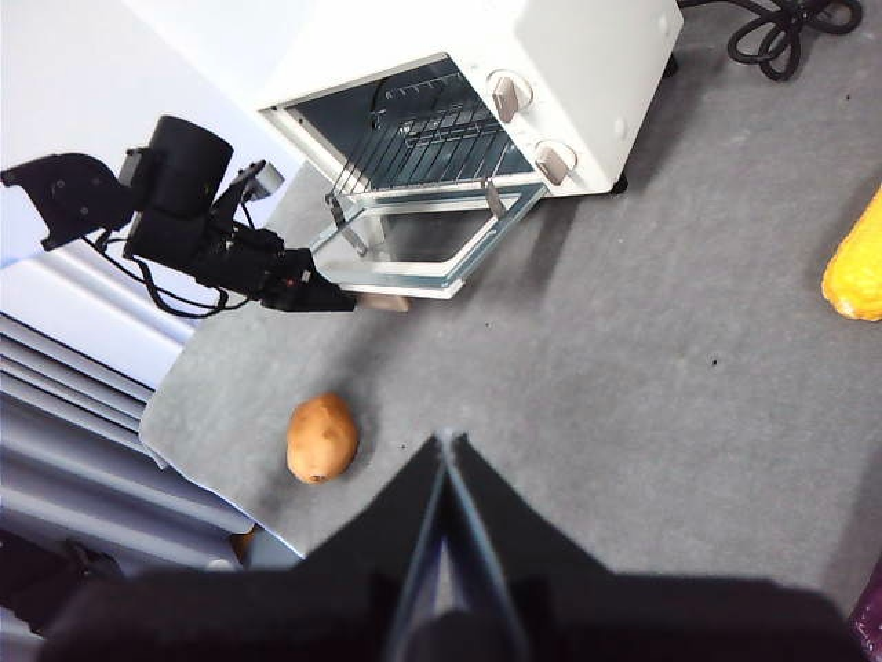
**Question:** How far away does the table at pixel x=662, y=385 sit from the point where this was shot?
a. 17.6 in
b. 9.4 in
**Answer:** a.

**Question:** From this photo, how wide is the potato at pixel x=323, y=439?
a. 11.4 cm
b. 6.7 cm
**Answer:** b.

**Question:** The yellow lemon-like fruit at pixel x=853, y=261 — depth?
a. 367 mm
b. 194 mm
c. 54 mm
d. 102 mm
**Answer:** a.

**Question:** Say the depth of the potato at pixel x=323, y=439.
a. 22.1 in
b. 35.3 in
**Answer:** a.

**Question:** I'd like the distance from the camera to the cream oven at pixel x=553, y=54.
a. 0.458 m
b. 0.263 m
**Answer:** a.

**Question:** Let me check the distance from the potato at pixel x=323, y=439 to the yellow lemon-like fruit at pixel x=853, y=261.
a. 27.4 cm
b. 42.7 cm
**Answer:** b.

